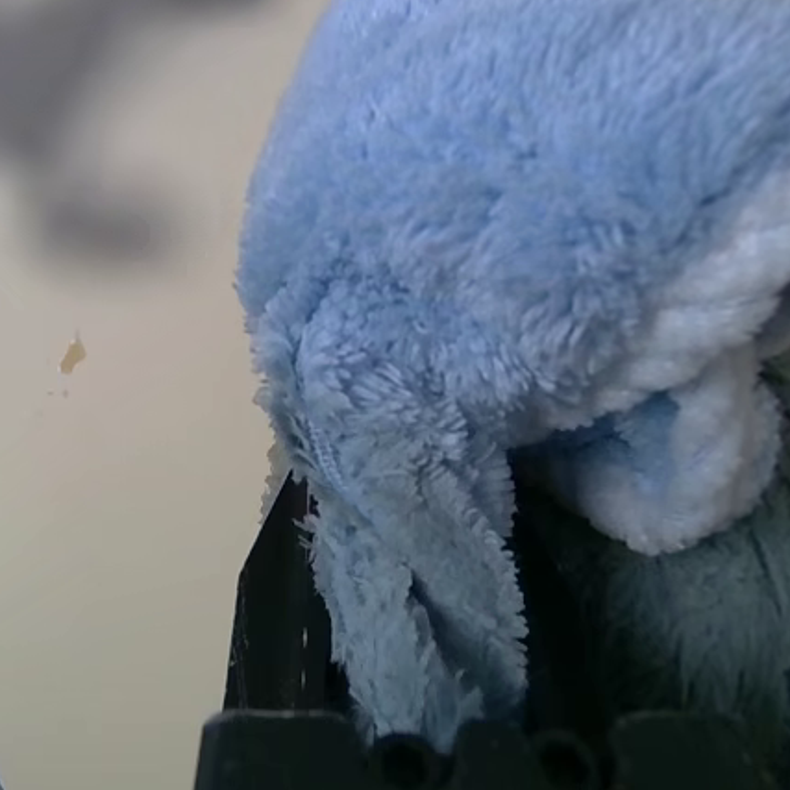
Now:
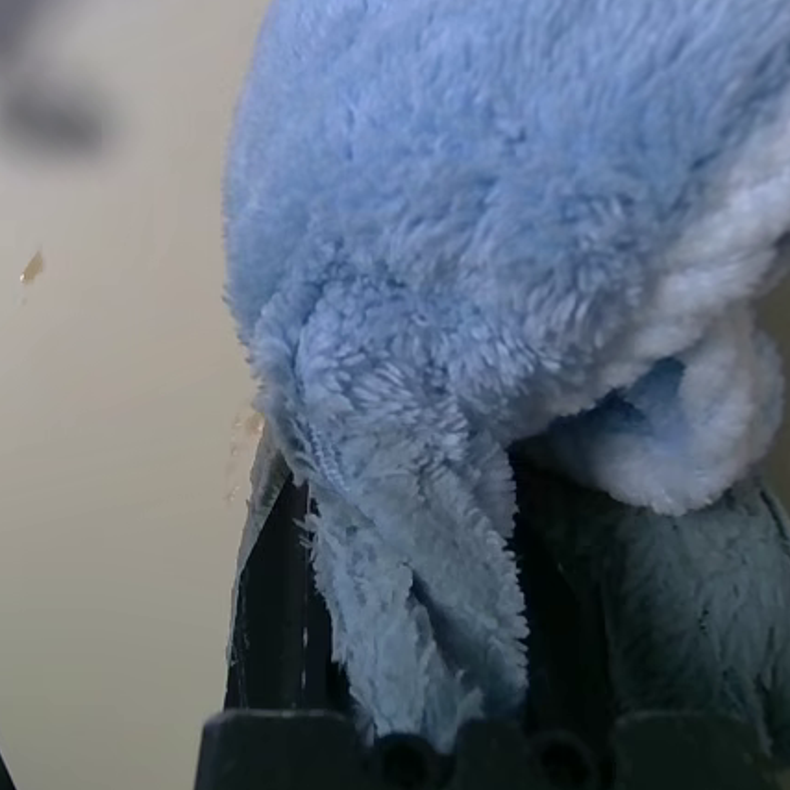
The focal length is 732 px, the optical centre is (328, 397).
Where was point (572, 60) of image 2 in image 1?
moved
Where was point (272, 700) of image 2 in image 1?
on the gripper
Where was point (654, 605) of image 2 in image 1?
moved
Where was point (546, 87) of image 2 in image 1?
moved
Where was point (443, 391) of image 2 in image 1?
moved
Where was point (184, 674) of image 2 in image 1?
out of view
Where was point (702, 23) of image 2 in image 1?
moved
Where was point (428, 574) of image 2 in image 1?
moved
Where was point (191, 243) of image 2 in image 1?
hidden
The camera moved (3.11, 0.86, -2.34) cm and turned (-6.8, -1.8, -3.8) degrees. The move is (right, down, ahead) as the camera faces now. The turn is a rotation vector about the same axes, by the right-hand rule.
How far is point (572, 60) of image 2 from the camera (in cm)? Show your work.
Same point in image 1: it moved, so can't triangulate
Depth by eye ~ 6.3 cm
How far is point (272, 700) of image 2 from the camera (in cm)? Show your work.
Same point in image 1: it moves with the camera, so can't triangulate
Depth by eye ~ 7.4 cm
